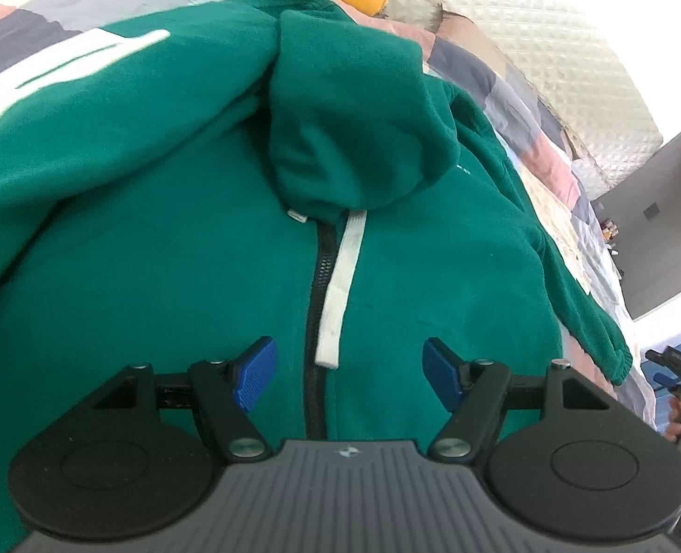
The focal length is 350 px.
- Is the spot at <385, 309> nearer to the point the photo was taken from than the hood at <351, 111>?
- No
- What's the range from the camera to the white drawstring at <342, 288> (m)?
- Roughly 0.209 meters.
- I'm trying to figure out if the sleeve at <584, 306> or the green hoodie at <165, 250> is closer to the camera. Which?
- Looks like the green hoodie.
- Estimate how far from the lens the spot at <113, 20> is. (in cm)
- Its depth is about 21.6 centimeters.
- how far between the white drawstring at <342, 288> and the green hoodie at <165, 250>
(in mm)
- My estimate is 103 millimeters.
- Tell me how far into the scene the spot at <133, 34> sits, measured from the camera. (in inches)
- It's roughly 6.7 inches from the lens.
